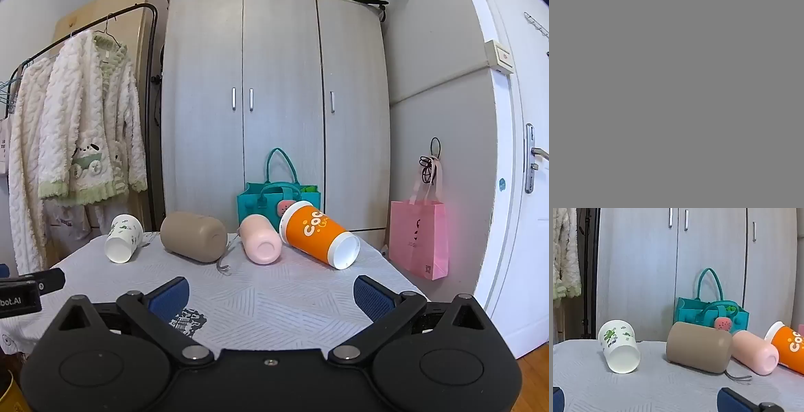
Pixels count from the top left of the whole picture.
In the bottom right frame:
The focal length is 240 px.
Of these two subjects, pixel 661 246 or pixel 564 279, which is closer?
pixel 564 279

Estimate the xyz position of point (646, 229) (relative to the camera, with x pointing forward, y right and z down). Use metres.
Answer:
(0.986, -0.126, -0.349)

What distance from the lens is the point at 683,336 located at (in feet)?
1.311

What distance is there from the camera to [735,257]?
1.107 m

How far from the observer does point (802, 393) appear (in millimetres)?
339

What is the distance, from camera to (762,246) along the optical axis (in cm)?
113.9

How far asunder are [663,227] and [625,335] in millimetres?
748

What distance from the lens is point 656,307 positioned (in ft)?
3.427

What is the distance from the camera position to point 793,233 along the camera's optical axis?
3.889ft

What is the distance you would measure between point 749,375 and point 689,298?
27.85 inches

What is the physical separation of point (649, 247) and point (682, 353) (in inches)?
27.83

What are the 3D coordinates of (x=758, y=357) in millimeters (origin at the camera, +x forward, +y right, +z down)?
(400, 144, 81)

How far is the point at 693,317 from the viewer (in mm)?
885

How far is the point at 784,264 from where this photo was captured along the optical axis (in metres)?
1.190

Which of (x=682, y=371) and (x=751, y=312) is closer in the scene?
(x=682, y=371)

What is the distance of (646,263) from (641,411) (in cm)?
82.0

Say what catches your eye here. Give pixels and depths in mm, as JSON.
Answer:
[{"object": "orange cup", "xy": [796, 349], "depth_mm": 428}, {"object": "teal tote bag", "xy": [712, 315], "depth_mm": 897}, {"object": "pink cup", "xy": [755, 352], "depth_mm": 410}, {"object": "grey-clothed table", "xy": [641, 411], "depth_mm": 258}, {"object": "strap", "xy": [740, 378], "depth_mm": 378}]

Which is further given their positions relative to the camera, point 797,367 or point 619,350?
point 797,367
